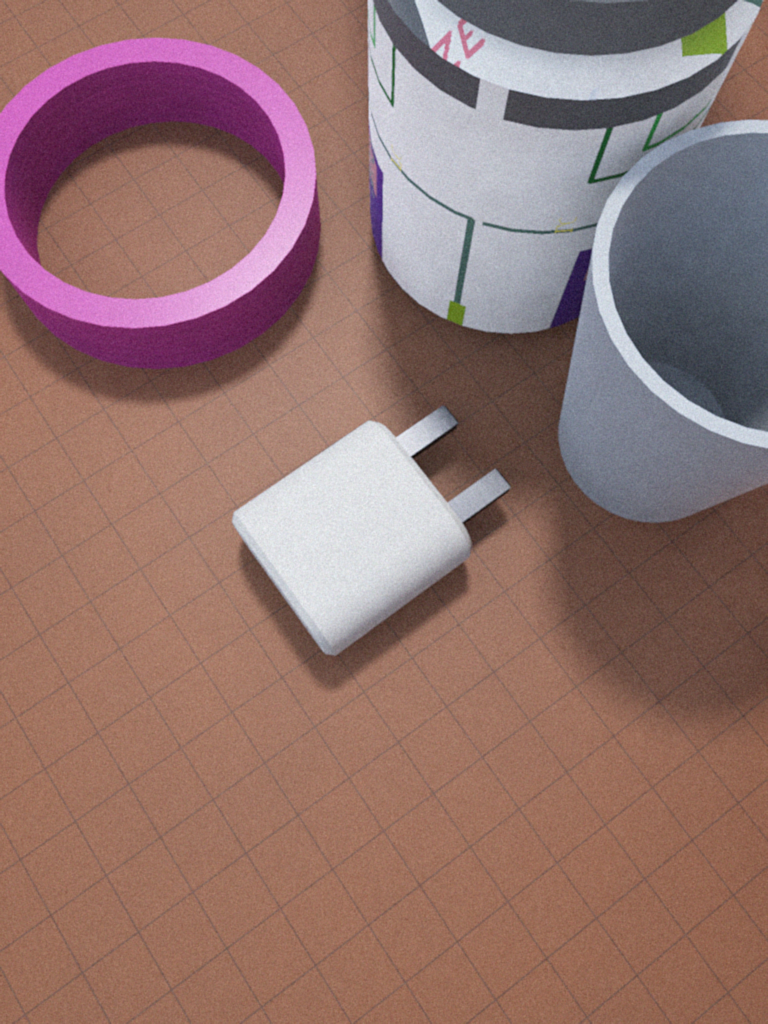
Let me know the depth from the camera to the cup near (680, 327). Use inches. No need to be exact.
From the lens, the cup near (680, 327) is about 9 in away.
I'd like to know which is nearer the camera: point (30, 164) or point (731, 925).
Comparing point (30, 164) and point (731, 925), the smaller distance from the camera belongs to point (731, 925).
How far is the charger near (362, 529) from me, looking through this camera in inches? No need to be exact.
The distance from the camera to the charger near (362, 529) is 8 in.
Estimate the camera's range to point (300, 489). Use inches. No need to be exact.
Along the camera's viewing axis, point (300, 489) is 8 in out.
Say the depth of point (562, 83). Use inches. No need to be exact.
In this image, the depth of point (562, 83) is roughly 6 in.
